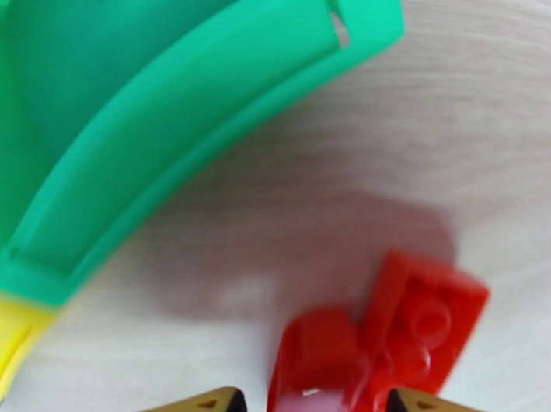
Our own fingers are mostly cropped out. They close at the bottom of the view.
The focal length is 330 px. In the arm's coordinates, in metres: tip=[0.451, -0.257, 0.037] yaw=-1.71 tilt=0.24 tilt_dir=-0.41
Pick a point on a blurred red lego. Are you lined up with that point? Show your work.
Blurred red lego: at (309, 372)
Going straight down, the gripper lands at: (321, 401)
Offset right in the picture ≈ -0.003 m
Offset up in the picture ≈ 0.014 m
Picture right, in the arm's axes = (cos(yaw), sin(yaw)) = (cos(-1.71), sin(-1.71)) = (-0.139, -0.990)
Picture up, in the arm's axes = (-sin(yaw), cos(yaw)) = (0.990, -0.139)
Move = offset right × picture right + offset up × picture up = -0.003 × (-0.139, -0.990) + 0.014 × (0.990, -0.139) = (0.014, 0.001) m
Target = tip + move = (0.451, -0.257) + (0.014, 0.001) = (0.465, -0.256) m
Length of the move = √(0.014² + 0.001²) = 0.014 m
Lined up (within 0.02 m)? 0.014 < 0.02, so yes
